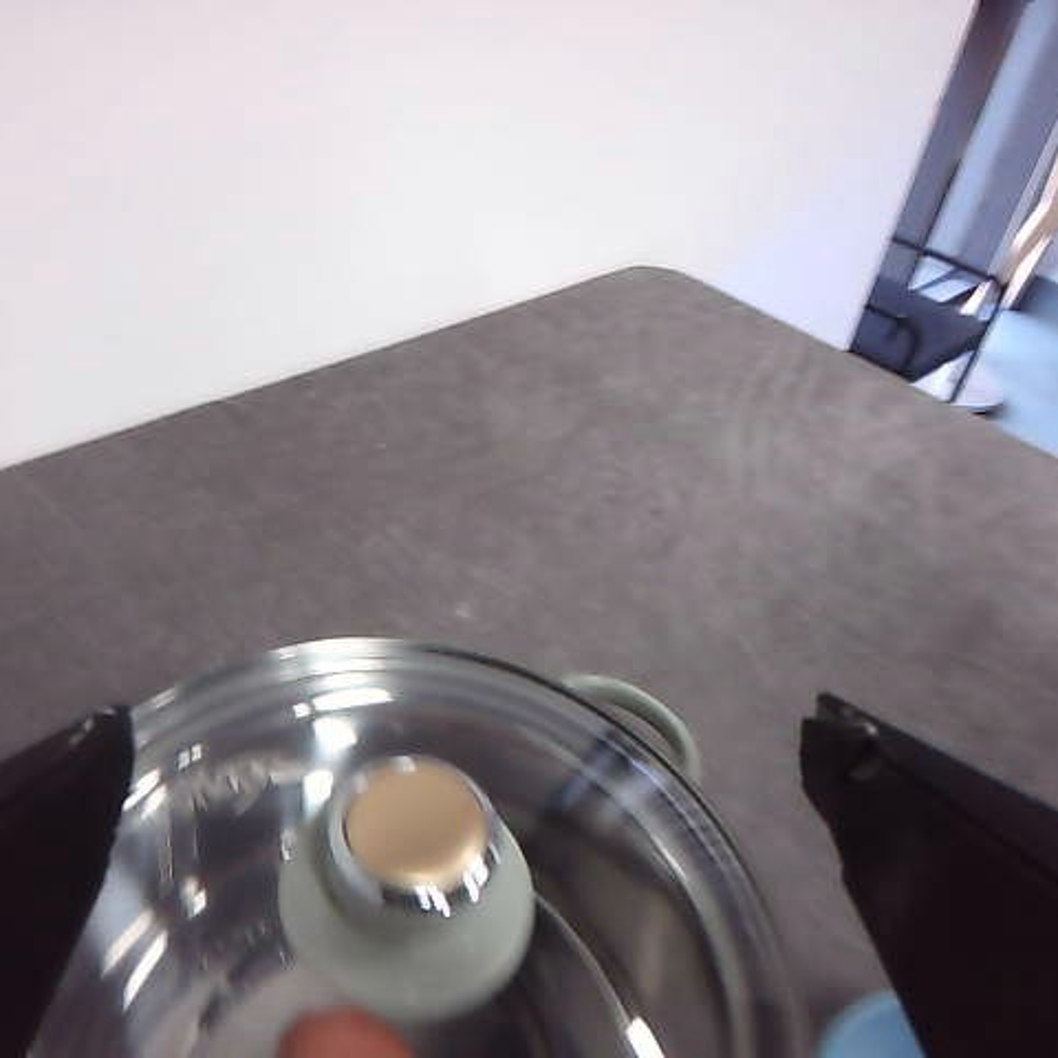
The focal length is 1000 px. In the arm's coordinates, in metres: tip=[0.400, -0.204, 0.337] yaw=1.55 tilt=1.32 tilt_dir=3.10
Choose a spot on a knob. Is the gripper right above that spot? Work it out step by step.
Knob: at (413, 871)
Where the gripper would land: below the image
Error right in the image: about -0.003 m
Error up in the image: about 0.073 m
Image right, in the arm's axes = (cos(yaw), sin(yaw)) = (cos(1.55), sin(1.55)) = (0.021, 1.000)
Image up, in the arm's axes = (-sin(yaw), cos(yaw)) = (-1.000, 0.021)
Move = error right * image right + error up * image up = -0.003 * (0.021, 1.000) + 0.073 * (-1.000, 0.021) = (-0.073, -0.001) m
Target = tip + move = (0.400, -0.204) + (-0.073, -0.001) = (0.327, -0.205) m
Distance to move = sqrt((-0.073)^2 + (-0.001)^2) = 0.073 m
Lined up (within 0.02 m)? 0.073 >= 0.02, so no
